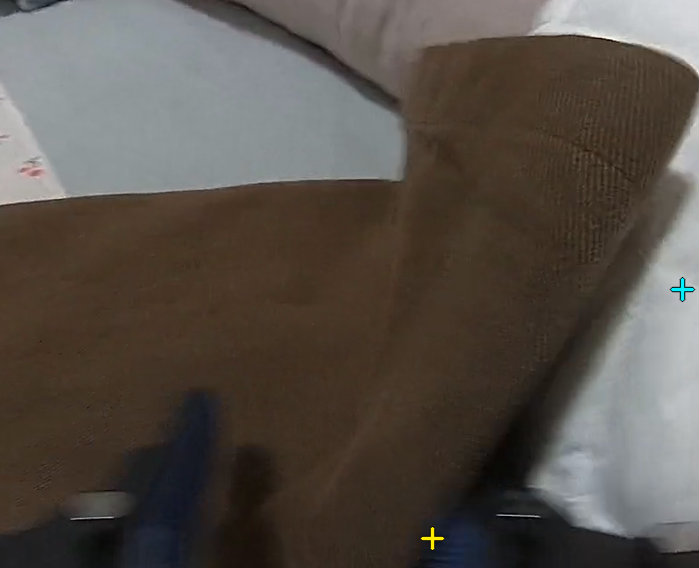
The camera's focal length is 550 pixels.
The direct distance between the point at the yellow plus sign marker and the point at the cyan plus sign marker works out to 60 millimeters.
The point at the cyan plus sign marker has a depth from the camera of 83 millimeters.
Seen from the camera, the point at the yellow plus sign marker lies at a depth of 84 millimeters.
